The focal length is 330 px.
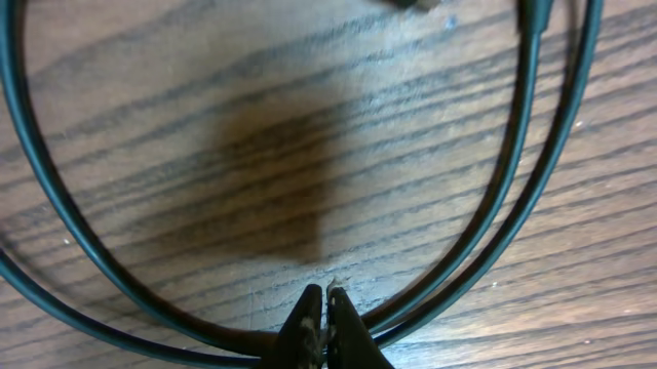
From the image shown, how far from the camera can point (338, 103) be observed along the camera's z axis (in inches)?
3.93

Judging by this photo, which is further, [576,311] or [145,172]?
[576,311]

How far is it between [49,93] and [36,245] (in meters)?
0.05

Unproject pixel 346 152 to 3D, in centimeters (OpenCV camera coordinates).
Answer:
(0.5, -1.0, 10.3)

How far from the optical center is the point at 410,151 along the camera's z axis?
10.4cm

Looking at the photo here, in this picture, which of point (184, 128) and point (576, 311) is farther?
point (576, 311)

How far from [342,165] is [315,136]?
1.2cm

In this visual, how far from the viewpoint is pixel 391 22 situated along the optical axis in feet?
0.32

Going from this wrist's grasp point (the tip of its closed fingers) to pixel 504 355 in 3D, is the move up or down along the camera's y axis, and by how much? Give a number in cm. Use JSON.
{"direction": "down", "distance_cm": 3.0}

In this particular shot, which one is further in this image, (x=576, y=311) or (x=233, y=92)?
(x=576, y=311)

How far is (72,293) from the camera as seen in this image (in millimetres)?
107

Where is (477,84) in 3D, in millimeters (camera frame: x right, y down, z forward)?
(45, -31, 101)

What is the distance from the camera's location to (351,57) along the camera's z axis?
0.319 feet

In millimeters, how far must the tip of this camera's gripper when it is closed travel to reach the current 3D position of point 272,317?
28

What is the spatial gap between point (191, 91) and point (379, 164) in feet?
0.20

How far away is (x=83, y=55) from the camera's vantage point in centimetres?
9.3

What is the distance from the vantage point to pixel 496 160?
0.11 meters

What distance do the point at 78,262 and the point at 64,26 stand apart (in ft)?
0.23

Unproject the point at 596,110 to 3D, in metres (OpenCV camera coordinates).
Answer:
(0.085, -0.024, 0.105)

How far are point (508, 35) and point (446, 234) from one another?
0.06 m

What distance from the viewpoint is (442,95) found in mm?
101

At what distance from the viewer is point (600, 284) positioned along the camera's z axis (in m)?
0.12

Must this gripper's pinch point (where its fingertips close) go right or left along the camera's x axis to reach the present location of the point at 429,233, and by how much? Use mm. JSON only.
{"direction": "right", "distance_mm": 34}

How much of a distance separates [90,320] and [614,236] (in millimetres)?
180

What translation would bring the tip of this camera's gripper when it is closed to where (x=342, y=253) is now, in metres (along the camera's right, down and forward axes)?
(0.005, -0.011, 0.015)
